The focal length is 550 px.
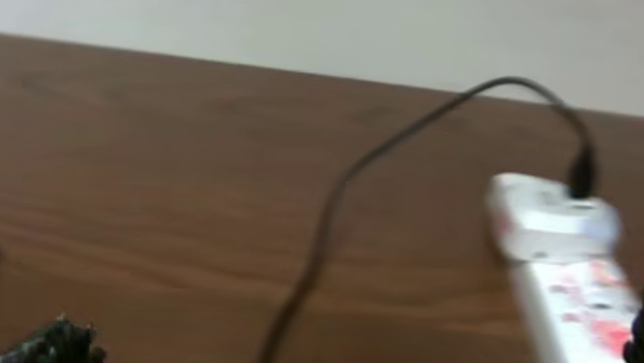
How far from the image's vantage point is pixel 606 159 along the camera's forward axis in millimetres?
498

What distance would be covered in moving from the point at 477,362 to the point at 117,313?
7.68 inches

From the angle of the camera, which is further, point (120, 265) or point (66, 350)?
point (120, 265)

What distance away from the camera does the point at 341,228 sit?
374mm

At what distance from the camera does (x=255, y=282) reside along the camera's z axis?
327 mm

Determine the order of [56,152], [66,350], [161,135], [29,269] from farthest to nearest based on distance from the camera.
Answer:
[161,135]
[56,152]
[29,269]
[66,350]

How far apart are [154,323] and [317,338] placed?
0.285ft

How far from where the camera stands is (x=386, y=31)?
0.575 metres

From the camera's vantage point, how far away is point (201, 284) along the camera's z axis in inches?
12.64

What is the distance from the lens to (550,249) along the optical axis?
327 mm

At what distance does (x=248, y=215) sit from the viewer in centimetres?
37.5

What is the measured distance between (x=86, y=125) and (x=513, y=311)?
0.347 m

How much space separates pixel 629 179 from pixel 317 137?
0.908ft

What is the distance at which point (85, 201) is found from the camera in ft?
1.206

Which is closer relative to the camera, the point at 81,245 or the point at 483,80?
the point at 81,245

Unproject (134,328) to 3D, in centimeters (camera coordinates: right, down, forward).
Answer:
(-9.8, 7.6, 29.1)

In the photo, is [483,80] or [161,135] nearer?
[161,135]

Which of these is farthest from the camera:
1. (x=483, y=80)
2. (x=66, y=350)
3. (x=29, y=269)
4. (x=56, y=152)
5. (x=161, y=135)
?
(x=483, y=80)

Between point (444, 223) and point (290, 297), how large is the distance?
13.3 centimetres

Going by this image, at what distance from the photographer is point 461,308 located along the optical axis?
0.327m

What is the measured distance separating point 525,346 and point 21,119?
1.321 feet

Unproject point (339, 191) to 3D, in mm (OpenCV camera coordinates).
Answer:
(14, 7, 408)

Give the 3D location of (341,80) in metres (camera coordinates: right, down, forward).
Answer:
(0.021, -0.106, 0.568)
